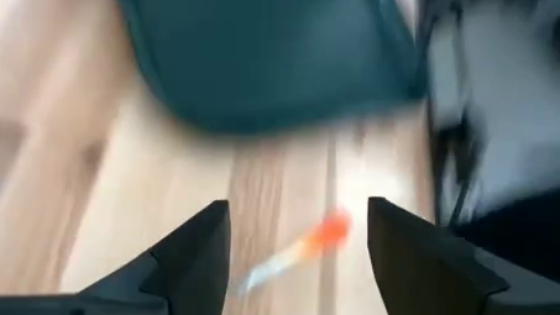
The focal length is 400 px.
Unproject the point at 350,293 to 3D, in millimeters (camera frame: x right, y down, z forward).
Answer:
(56, 110, 328)

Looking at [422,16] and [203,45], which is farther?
[422,16]

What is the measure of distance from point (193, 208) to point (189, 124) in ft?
0.199

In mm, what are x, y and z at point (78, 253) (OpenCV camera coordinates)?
(-115, 55, 223)

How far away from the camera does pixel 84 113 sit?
249 mm

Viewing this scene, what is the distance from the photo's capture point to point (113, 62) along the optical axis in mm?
271

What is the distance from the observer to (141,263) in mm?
68

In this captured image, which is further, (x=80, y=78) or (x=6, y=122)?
(x=80, y=78)

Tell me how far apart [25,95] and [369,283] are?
0.955 ft

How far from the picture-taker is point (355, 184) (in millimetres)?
371

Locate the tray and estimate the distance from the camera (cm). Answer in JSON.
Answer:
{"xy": [257, 32], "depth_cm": 36.0}

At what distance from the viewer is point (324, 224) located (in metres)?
0.335

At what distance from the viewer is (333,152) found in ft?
1.206

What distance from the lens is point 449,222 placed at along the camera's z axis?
42.8 centimetres

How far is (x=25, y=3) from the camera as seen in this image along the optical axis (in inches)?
9.77

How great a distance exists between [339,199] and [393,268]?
0.871 ft

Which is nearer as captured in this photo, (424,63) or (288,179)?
(288,179)

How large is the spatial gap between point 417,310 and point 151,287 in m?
0.052
